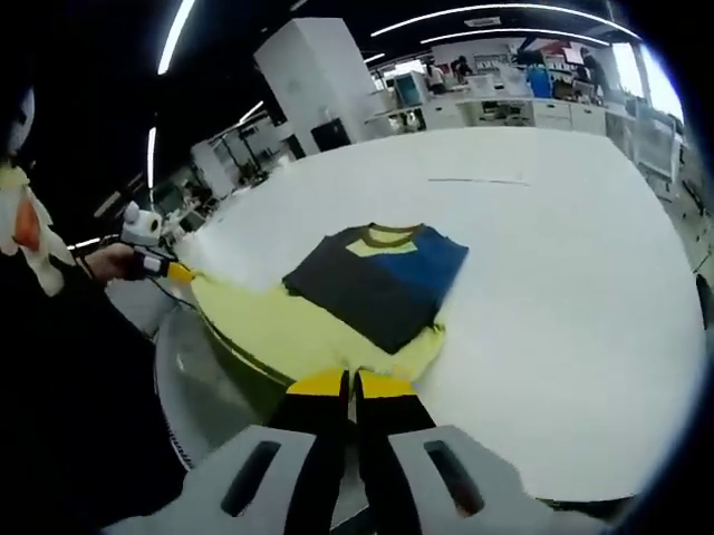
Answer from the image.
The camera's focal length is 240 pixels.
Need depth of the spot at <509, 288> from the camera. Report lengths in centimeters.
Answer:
Its depth is about 27.6 cm.
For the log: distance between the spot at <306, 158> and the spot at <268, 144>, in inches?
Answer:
My estimate is 180.7 in.
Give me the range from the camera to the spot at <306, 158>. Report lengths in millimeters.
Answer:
Approximately 1581 mm.
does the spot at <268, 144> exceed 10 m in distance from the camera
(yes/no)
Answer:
No
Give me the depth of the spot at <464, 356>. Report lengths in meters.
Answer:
It's about 0.241 m away.
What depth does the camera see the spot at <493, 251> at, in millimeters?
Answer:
Depth: 334 mm.
